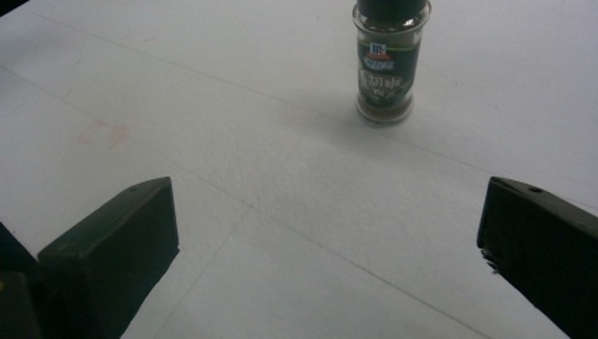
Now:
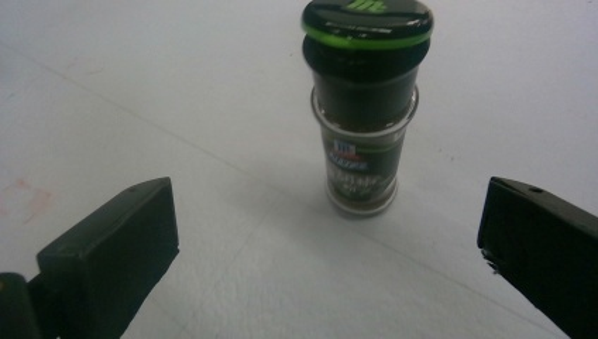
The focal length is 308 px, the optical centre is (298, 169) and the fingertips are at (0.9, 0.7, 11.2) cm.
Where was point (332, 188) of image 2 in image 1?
[362, 100]
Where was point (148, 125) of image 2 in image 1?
[201, 75]
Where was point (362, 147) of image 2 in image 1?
[391, 46]
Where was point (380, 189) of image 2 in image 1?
[401, 94]
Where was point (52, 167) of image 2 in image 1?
[124, 110]
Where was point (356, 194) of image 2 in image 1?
[383, 98]
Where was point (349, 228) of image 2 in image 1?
[376, 133]
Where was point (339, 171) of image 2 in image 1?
[371, 76]
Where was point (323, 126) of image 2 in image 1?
[361, 31]
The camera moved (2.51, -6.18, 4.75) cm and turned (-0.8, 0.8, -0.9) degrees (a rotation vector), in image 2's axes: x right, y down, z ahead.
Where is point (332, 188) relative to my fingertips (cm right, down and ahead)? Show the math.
In image 1: (362, 100)
Lens distortion: small
Corrected for the turn = (362, 100) rotated by (0.8, -0.8, 0.9) degrees = (359, 97)
Disparity in y = 97 - 188 = -91 px
Pixels from centre = 97 - 169 = -72 px
Depth = (focal length · move down - pixels from centre · move ahead) / disparity = (308 · (-6.18) - (-72) · 4.75) / (-91) = (-1903.44 - (-342)) / (-91) = -1561.44 / (-91) = 17.2 cm
Right of the camera = (x - centre x) · depth / focal length = (332 - 298) · 17.2 / 308 = 1.9 cm
Down from the camera = (y - centre y) · depth / focal length = (188 - 169) · 17.2 / 308 = 1.1 cm
Offset = (right, down, depth) - fingertips = (1.9, 1.1, 17.2) - (0.9, 0.7, 11.2) = (1.0, 0.4, 6.0) cm
If I closed now, would that point be between the fingertips? no
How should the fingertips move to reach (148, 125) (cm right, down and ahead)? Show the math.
In image 1: (201, 75)
Lens distortion: small
Corrected for the turn = (201, 75) rotated by (0.8, -0.8, 0.9) degrees = (197, 68)
Disparity in y = 68 - 125 = -57 px
Pixels from centre = 68 - 169 = -101 px
Depth = (focal length · move down - pixels from centre · move ahead) / disparity = (308 · (-6.18) - (-101) · 4.75) / (-57) = (-1903.44 - (-479.75)) / (-57) = -1423.69 / (-57) = 25.0 cm
Right of the camera = (x - centre x) · depth / focal length = (148 - 298) · 25.0 / 308 = -12.2 cm
Down from the camera = (y - centre y) · depth / focal length = (125 - 169) · 25.0 / 308 = -3.6 cm
Offset = (right, down, depth) - fingertips = (-12.2, -3.6, 25.0) - (0.9, 0.7, 11.2) = (-13.1, -4.3, 13.8) cm
If I closed now, would that point be between the fingertips? no
